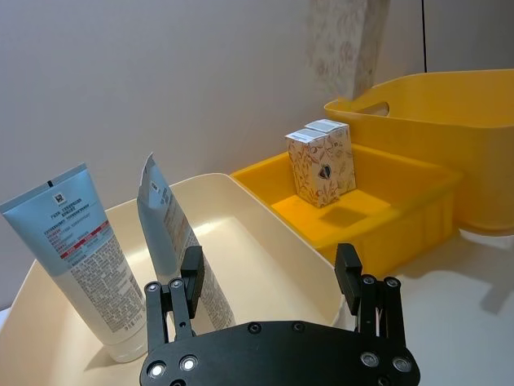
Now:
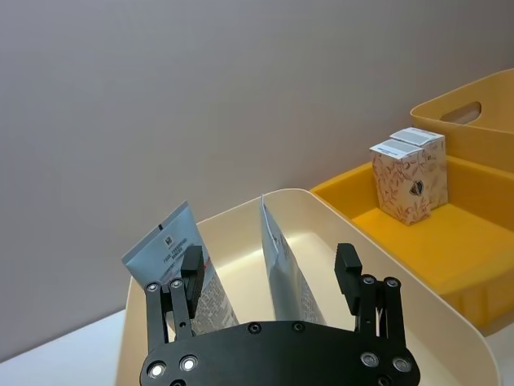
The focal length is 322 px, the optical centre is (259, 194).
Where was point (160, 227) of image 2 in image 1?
[50, 183]
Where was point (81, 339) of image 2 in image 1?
out of view
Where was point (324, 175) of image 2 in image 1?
[246, 163]
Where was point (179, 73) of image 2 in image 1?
[96, 52]
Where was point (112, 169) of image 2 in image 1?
[23, 145]
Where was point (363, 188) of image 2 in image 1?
[282, 175]
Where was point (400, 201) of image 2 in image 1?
[311, 184]
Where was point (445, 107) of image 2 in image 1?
[358, 104]
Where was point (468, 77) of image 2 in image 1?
[377, 80]
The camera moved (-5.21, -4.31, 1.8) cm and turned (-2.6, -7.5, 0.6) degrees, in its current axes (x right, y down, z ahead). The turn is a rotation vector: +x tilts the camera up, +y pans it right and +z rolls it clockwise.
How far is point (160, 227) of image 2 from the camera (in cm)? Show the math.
In image 1: (50, 183)
Lens distortion: small
With the camera's turn undone = (50, 183) rotated by (2.6, 7.5, -0.6) degrees = (105, 171)
Shift in y = 171 - 227 = -56 px
Pixels from centre = 171 - 194 = -23 px
Depth = (focal length · move down - pixels from centre · move ahead) / shift = (322 · (-4.31) - (-23) · 1.8) / (-56) = (-1387.82 - (-41.4)) / (-56) = -1346.42 / (-56) = 24.0 cm
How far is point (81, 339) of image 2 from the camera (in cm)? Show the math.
In image 1: out of view, so can't triangulate
Estimated depth ≈ 43.6 cm
